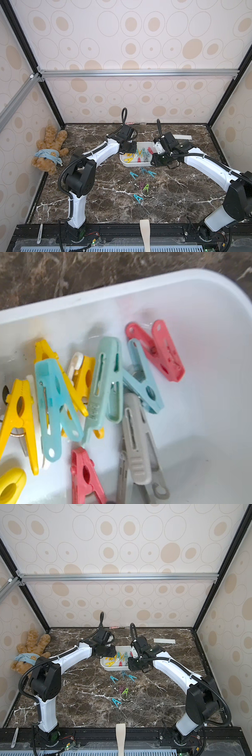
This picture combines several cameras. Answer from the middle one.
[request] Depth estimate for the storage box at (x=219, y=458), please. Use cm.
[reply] Around 24.1 centimetres
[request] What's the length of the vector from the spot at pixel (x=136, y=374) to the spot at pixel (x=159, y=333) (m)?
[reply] Around 0.036 metres
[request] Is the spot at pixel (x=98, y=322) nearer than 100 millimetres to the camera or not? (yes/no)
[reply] No
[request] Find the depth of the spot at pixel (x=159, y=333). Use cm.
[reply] Around 20.0 centimetres
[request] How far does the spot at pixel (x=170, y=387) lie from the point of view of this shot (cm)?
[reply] Around 23.8 centimetres
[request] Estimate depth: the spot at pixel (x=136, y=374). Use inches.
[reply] Around 8.5 inches
